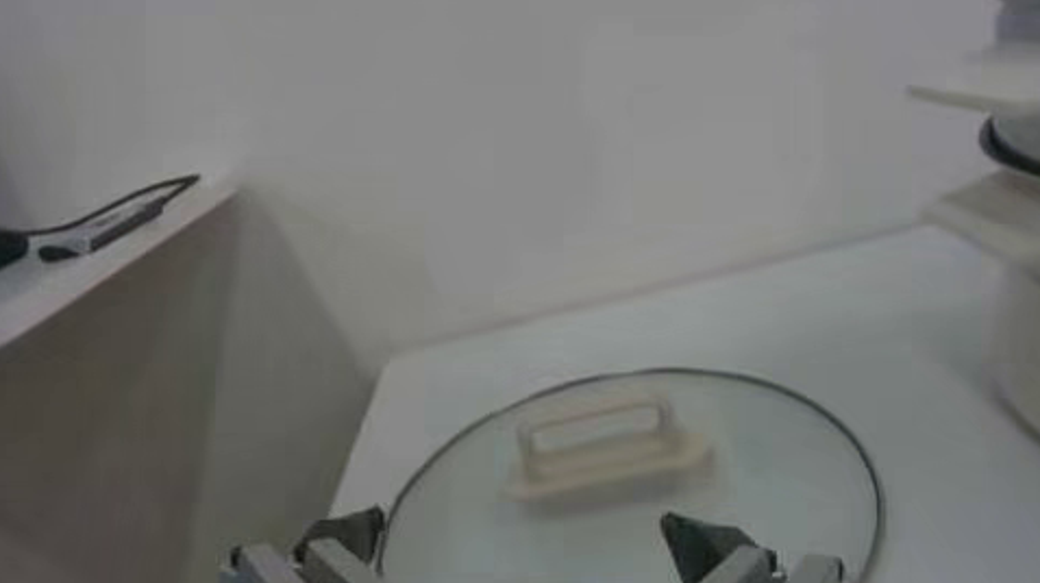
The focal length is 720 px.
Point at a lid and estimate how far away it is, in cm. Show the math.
Pixel: (529, 507)
Opposite edges: (410, 480), (877, 480)
Apparent size = 877 − 410 = 467 px
True size ≈ 28.4 cm
Depth = focal length × true size / apparent size = 720 × 28.4 / 467 = 43.8 cm
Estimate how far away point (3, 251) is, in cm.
46.8
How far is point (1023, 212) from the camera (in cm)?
29.9
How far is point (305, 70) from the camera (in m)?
0.59
